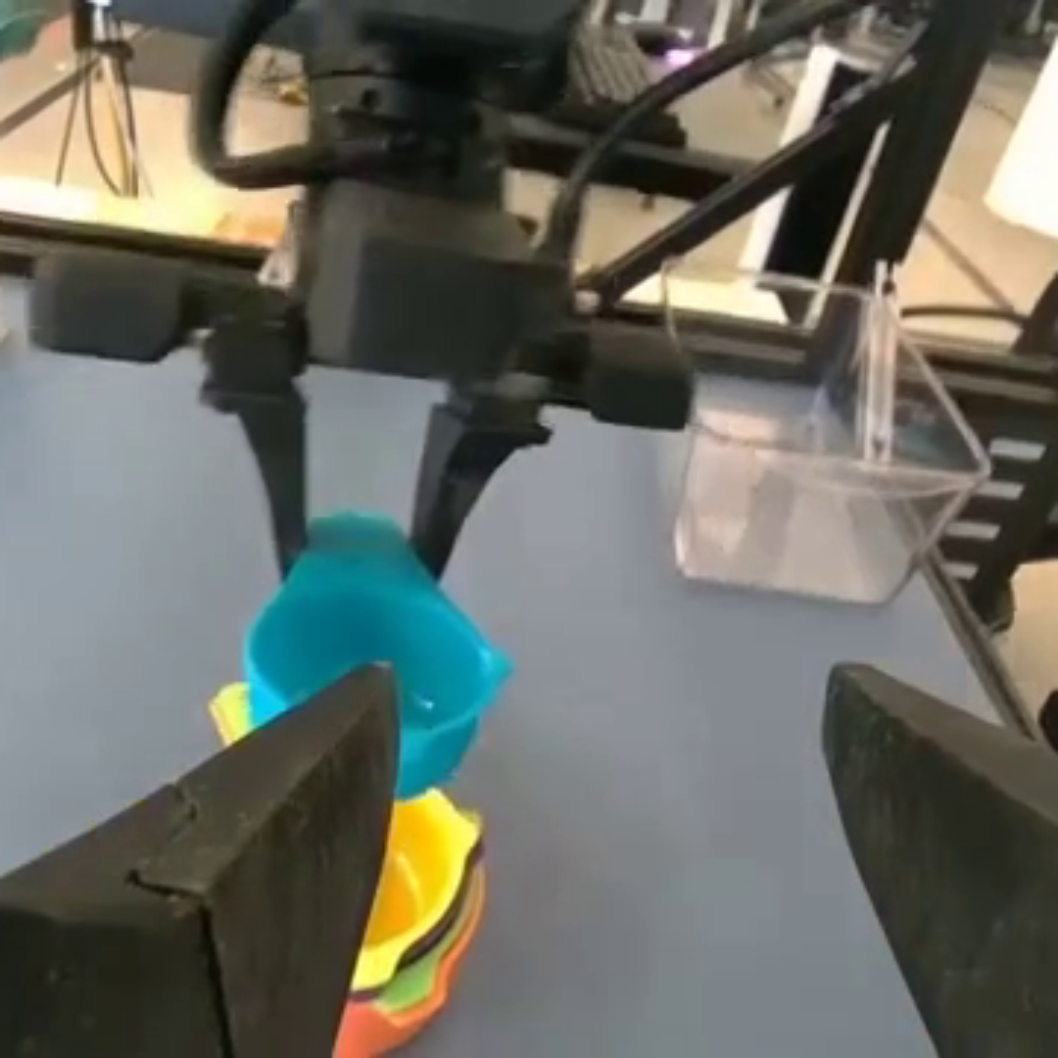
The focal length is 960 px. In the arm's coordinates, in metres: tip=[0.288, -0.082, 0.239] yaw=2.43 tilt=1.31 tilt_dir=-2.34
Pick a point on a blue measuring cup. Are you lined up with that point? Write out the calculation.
Blue measuring cup: at (360, 612)
Going straight down, the gripper lands: below the image
Error right in the image ≈ -0.038 m
Error up in the image ≈ 0.133 m
Image right, in the arm's axes = (cos(yaw), sin(yaw)) = (cos(2.43), sin(2.43)) = (-0.757, 0.653)
Image up, in the arm's axes = (-sin(yaw), cos(yaw)) = (-0.653, -0.757)
Move = error right × image right + error up × image up = -0.038 × (-0.757, 0.653) + 0.133 × (-0.653, -0.757) = (-0.058, -0.125) m
New position = tip + move = (0.288, -0.082) + (-0.058, -0.125) = (0.230, -0.207) m
Distance to move = √((-0.058)² + (-0.125)²) = 0.138 m
Lined up (within 0.02 m)? 0.138 ≥ 0.02, so no
